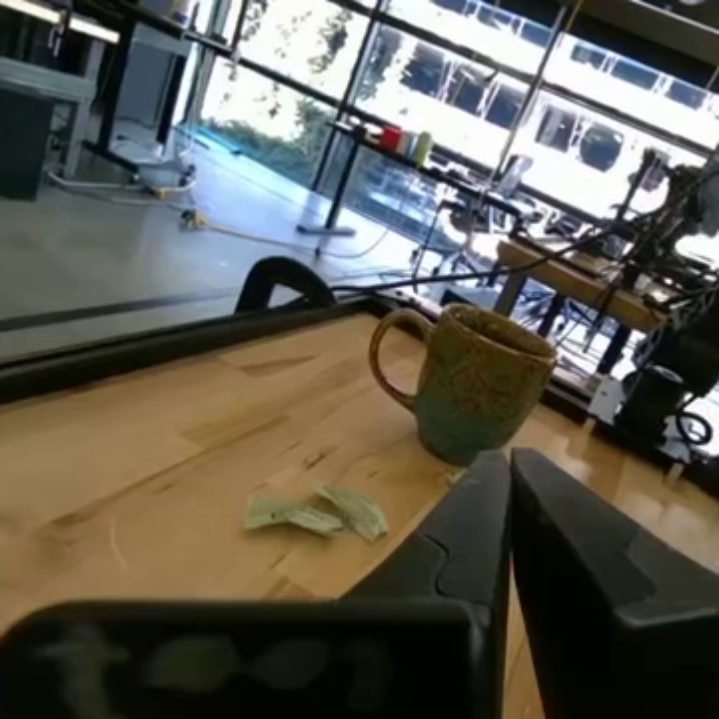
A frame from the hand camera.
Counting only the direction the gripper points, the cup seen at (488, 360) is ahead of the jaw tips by 14.7 in.
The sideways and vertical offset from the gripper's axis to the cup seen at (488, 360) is 0.5 in to the right and 4.3 in down.
